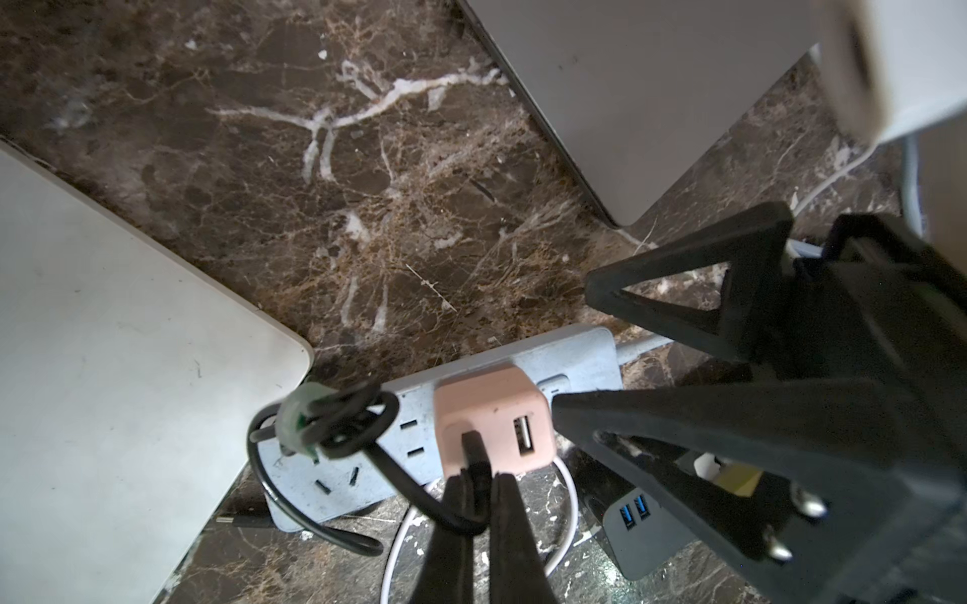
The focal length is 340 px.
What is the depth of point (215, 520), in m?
0.17
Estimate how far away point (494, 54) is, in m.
0.17
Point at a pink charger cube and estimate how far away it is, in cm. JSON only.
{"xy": [494, 418], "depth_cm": 11.3}
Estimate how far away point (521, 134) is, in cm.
18.5
